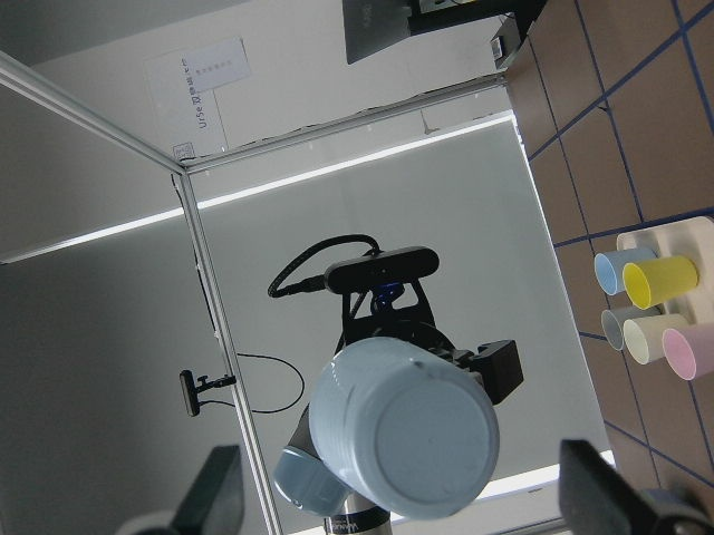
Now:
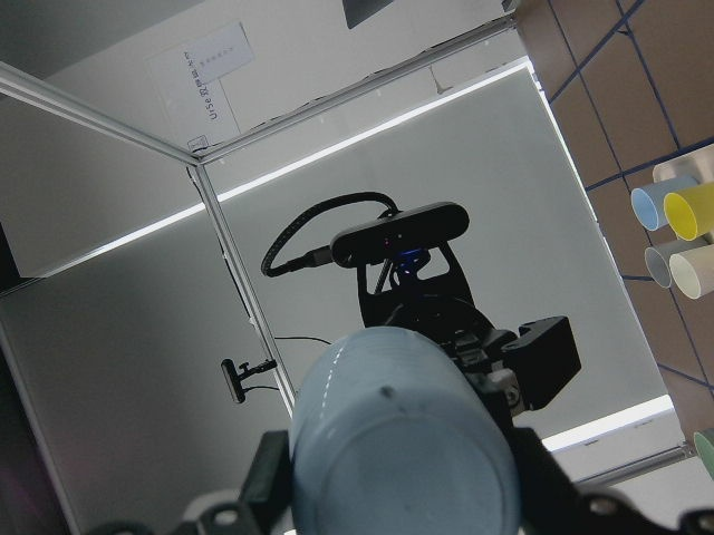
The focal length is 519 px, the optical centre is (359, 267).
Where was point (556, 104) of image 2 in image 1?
[534, 162]
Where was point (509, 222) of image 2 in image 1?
[479, 265]
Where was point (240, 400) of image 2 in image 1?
[194, 413]
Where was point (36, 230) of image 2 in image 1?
[4, 214]
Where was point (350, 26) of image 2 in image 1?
[350, 61]
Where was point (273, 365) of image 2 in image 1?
[232, 381]
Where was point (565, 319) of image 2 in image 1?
moved
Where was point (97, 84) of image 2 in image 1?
[90, 77]
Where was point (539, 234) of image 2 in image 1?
[506, 280]
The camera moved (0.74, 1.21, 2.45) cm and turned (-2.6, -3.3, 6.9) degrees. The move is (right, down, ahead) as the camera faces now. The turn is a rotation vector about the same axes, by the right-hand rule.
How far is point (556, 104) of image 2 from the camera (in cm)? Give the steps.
Match in image 1: (534, 162)
Lens distortion: small
Without the rotation = (534, 162) rotated by (2.6, 3.3, -6.9) degrees = (554, 112)
Disparity in y = 112 - 104 = 8 px, too small to triangulate
Depth by eye ~ 127.6 cm
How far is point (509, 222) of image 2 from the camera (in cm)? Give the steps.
Match in image 1: (479, 265)
Lens distortion: small
Without the rotation = (479, 265) rotated by (2.6, 3.3, -6.9) degrees = (509, 225)
Disparity in y = 225 - 222 = 3 px, too small to triangulate
Depth by eye ~ 245.6 cm
